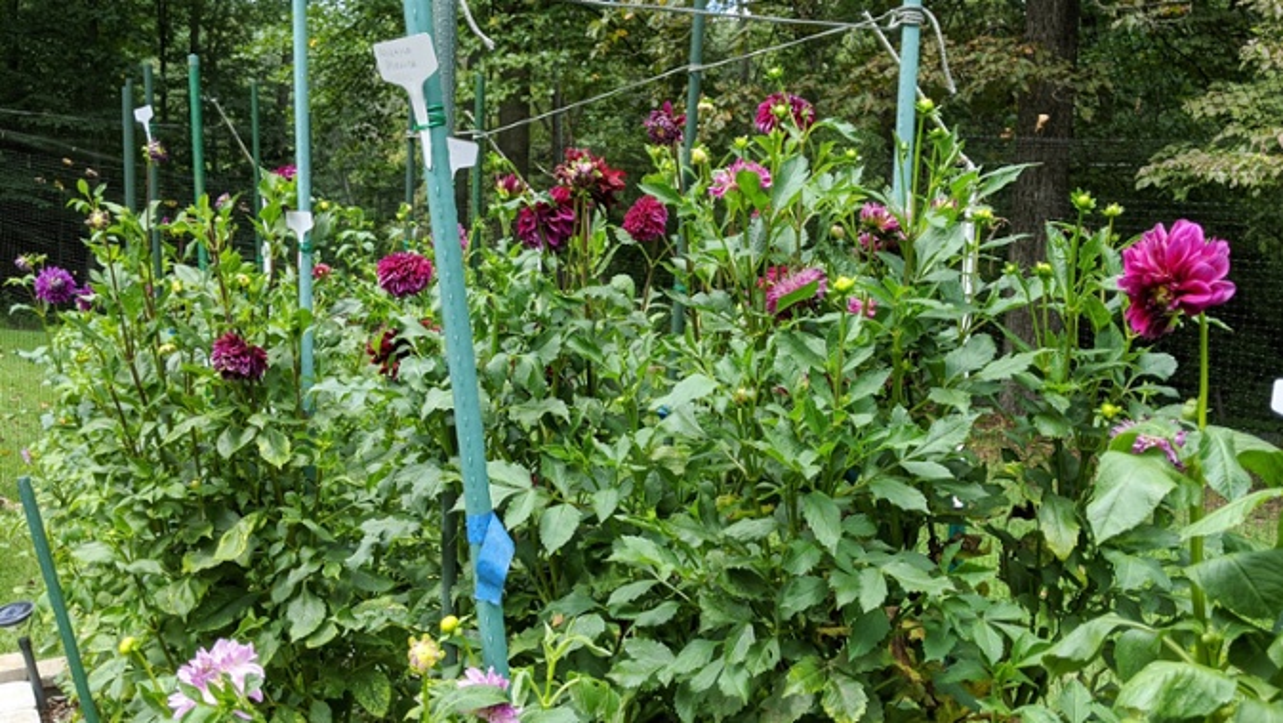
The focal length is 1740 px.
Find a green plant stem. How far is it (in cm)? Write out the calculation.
Location: (1198, 500)
Opposite edges: (1198, 657), (1201, 313)
Span in pixels = sqrt((1201 - 1198)^2 + (657 - 313)^2) = 344 px
Physical span ≈ 49.3 cm
Depth = focal length * physical span / span in pixels = 1740 * 49.3 / 344 = 249.4 cm
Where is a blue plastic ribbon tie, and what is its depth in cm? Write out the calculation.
Location: (490, 556)
Opposite edges: (488, 512), (494, 603)
Span in pixels = sqrt((494 - 488)^2 + (603 - 512)^2) = 91 px
Physical span ≈ 15.7 cm
Depth = focal length * physical span / span in pixels = 1740 * 15.7 / 91 = 300.2 cm
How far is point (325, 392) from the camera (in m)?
3.925
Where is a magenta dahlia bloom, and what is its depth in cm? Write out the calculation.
Location: (1173, 277)
Opposite edges: (1127, 317), (1219, 239)
Span in pixels = sqrt((1219 - 1127)^2 + (317 - 239)^2) = 121 px
Physical span ≈ 18.0 cm
Depth = focal length * physical span / span in pixels = 1740 * 18.0 / 121 = 258.8 cm
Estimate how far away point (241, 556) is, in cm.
371.3
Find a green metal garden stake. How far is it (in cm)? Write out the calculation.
Location: (460, 327)
Opposite edges: (408, 0), (506, 676)
Span in pixels = sqrt((506 - 408)^2 + (676 - 0)^2) = 683 px
Physical span ≈ 117.4 cm
Depth = focal length * physical span / span in pixels = 1740 * 117.4 / 683 = 299.1 cm
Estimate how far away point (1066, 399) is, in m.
2.965
